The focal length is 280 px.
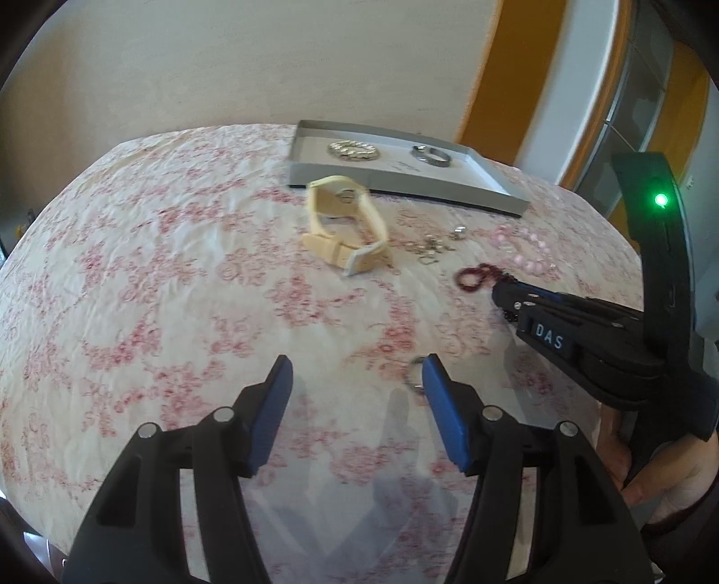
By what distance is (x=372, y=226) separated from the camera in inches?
8.19

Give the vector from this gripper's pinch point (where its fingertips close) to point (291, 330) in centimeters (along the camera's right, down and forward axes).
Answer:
(-3.7, -1.4, 2.0)

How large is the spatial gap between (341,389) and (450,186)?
0.241 m

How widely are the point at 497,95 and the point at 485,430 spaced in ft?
1.969

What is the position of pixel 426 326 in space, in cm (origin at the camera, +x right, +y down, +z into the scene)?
(4.3, 2.1, 17.0)

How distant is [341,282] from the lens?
0.595 ft

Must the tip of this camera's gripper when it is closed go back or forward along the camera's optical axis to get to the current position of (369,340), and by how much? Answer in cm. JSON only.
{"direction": "forward", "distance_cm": 2.5}

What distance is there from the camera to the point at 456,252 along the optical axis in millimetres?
229

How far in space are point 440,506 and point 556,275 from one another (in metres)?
0.258

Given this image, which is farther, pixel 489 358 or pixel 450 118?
pixel 450 118

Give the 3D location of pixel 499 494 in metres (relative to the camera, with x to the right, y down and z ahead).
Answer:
(0.033, 0.047, 0.045)

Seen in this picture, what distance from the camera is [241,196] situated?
23.3cm

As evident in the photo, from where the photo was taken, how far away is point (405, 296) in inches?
7.22

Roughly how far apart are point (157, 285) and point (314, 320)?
0.370 ft

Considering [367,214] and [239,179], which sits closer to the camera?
[367,214]

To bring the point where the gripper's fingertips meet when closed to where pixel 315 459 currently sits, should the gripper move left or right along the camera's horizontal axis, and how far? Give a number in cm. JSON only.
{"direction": "left", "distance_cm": 1.9}

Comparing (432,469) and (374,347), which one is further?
(374,347)

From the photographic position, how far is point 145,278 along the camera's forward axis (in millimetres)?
152

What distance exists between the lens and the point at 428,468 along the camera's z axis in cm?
11.1

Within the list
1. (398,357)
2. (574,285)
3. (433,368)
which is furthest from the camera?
(574,285)

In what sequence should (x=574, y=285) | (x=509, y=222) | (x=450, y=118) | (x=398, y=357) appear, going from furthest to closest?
(x=450, y=118) > (x=509, y=222) > (x=574, y=285) > (x=398, y=357)

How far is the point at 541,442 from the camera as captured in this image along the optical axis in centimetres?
6.2

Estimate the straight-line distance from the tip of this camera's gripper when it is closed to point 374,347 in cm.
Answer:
2.5

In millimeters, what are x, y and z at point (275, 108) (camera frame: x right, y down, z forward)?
(-152, -337, 405)

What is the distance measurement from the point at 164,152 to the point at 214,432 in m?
0.423

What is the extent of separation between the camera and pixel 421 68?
37.2 centimetres

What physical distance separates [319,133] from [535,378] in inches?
16.41
